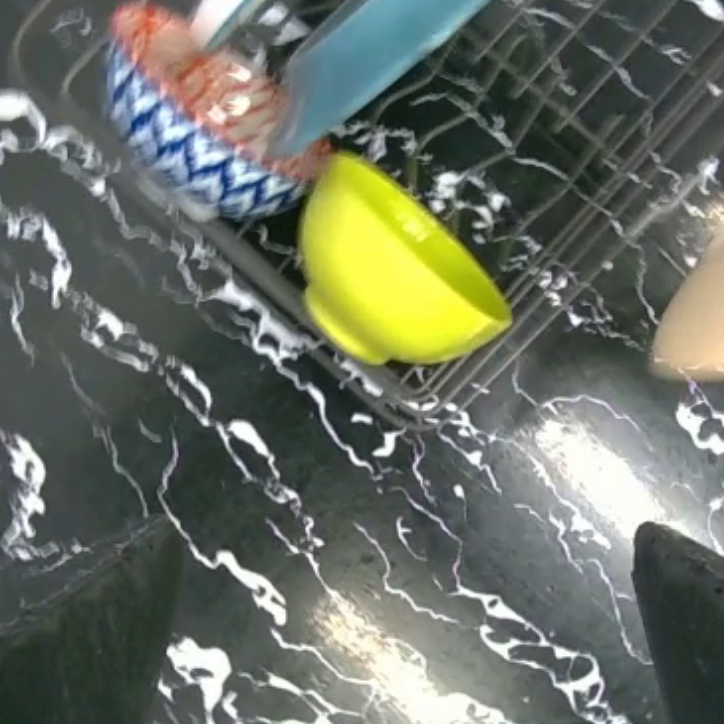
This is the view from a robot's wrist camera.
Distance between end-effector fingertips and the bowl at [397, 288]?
About 187 mm
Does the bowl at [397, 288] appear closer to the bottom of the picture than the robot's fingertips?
No
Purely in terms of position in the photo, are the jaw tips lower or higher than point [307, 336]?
Lower
